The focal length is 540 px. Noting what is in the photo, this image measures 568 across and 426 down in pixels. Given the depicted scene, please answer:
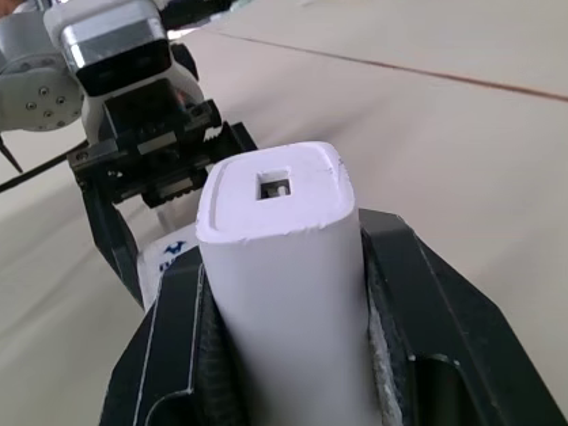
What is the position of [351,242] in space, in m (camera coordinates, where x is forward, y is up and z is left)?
(0.071, -0.004, -0.009)

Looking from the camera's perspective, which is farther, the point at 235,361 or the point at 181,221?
the point at 181,221

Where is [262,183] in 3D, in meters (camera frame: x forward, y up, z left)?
(0.083, 0.004, 0.003)

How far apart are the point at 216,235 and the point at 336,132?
0.901 ft

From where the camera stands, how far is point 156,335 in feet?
0.21

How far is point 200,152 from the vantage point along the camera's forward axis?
0.27 m

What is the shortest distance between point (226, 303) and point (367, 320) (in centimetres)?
2.0

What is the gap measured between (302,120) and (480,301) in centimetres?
31.1

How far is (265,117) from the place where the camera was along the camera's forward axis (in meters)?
0.40

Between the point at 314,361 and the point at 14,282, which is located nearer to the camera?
the point at 314,361

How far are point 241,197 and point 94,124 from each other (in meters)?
0.20

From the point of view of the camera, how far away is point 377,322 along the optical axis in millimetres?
71

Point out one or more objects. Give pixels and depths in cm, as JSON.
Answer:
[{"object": "white charger", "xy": [291, 303], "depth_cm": 7.0}]

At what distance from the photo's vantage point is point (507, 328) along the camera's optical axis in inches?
2.51

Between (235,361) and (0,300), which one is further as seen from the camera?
(0,300)

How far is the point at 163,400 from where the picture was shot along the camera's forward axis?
0.195 feet

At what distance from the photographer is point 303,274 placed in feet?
0.23

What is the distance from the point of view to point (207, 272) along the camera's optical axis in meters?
0.07
